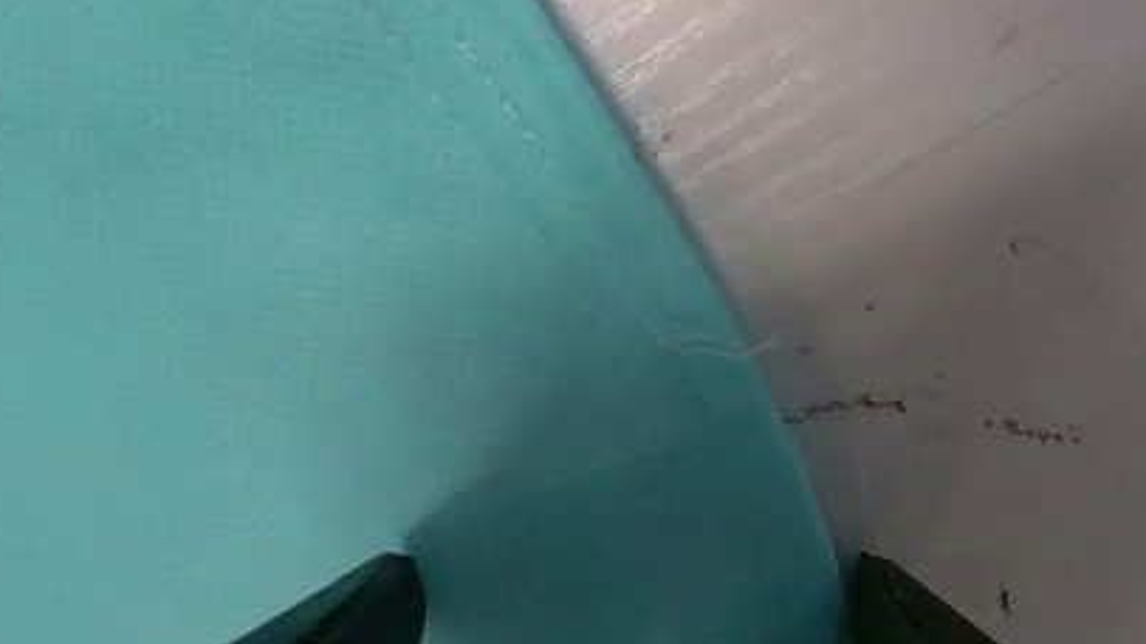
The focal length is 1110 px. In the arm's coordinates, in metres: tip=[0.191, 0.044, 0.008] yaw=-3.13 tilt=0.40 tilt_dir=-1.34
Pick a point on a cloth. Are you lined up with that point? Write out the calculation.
Cloth: at (232, 255)
Going straight down, the gripper lands at: (634, 586)
Gap right in the picture ≈ -0.046 m
Gap up in the picture ≈ 0.045 m
Picture right, in the arm's axes = (cos(yaw), sin(yaw)) = (cos(-3.13), sin(-3.13)) = (-1.000, -0.012)
Picture up, in the arm's axes = (-sin(yaw), cos(yaw)) = (0.012, -1.000)
Move = gap right × picture right + gap up × picture up = -0.046 × (-1.000, -0.012) + 0.045 × (0.012, -1.000) = (0.047, -0.044) m
Target = tip + move = (0.191, 0.044) + (0.047, -0.044) = (0.238, 0.000) m
Distance to move = √(0.047² + (-0.044)²) = 0.064 m
Lined up (within 0.02 m)? 0.064 ≥ 0.02, so no
